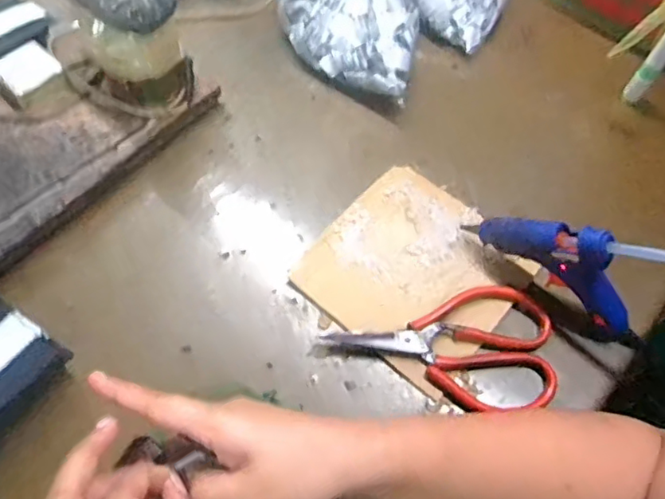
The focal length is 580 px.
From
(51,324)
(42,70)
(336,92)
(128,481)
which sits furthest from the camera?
(336,92)

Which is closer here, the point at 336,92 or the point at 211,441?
the point at 211,441

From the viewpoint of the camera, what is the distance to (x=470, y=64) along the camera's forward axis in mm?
600

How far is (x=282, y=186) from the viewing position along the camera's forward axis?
52.0cm

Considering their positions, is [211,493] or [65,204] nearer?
[211,493]

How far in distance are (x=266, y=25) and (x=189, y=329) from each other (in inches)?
13.98

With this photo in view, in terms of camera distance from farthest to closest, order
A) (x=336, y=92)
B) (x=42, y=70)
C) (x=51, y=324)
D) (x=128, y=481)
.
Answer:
(x=336, y=92)
(x=42, y=70)
(x=51, y=324)
(x=128, y=481)

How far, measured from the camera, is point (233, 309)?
47.4 cm

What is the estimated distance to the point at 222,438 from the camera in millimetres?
302

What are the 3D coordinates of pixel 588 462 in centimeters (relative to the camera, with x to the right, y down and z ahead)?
(16.0, 13.3, 36.0)

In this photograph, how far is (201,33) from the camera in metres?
0.63

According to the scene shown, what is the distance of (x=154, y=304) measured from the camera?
474mm

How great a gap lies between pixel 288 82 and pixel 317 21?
0.215 feet

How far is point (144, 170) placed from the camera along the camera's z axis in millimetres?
521

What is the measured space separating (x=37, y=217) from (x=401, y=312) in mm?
305

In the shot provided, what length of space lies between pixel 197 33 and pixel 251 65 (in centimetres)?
8.1

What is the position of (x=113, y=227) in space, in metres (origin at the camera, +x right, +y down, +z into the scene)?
(-0.186, -0.019, 0.495)

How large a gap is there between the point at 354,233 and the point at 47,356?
0.834 feet

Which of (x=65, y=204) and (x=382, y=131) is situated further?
(x=382, y=131)

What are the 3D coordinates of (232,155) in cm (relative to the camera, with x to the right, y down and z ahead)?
(-9.2, -8.7, 53.7)

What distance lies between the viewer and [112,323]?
1.510 feet

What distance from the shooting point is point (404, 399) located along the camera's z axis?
0.44 m

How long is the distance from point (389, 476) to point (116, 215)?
0.32 metres
